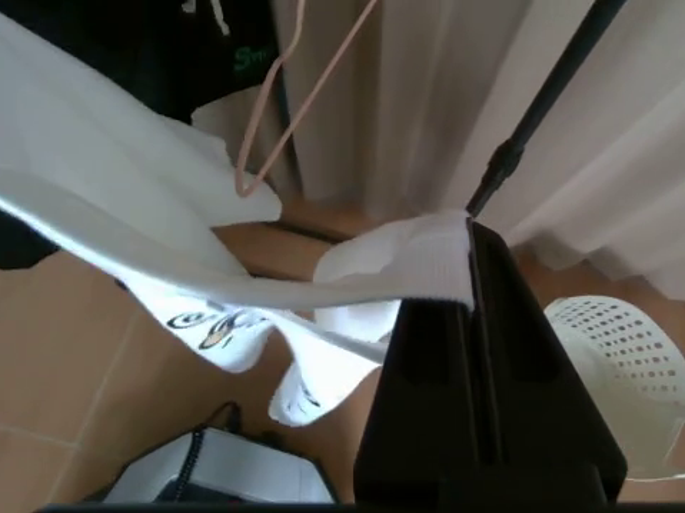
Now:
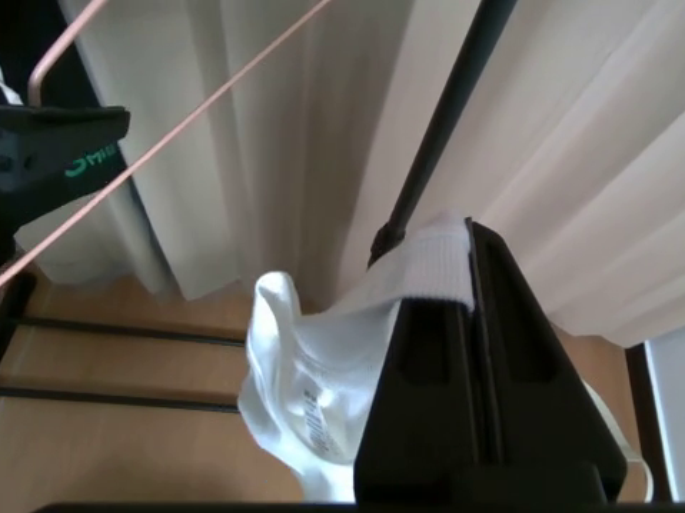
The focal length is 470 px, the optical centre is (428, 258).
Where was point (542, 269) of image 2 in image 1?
[649, 221]
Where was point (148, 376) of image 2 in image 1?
[269, 262]
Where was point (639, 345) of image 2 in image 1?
out of view
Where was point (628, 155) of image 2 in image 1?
out of view
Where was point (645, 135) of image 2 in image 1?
out of view
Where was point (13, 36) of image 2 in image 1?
out of view
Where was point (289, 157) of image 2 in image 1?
[419, 77]
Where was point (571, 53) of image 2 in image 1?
out of view
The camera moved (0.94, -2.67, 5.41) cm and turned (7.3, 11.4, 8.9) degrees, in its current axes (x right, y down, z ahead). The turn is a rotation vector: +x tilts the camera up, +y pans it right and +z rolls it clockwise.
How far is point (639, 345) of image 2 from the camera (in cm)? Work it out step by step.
Match in image 1: out of view, so can't triangulate
Depth by eye ≈ 149.6 cm
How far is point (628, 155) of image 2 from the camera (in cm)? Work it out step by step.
Match in image 1: out of view, so can't triangulate
Depth by eye ≈ 70.1 cm
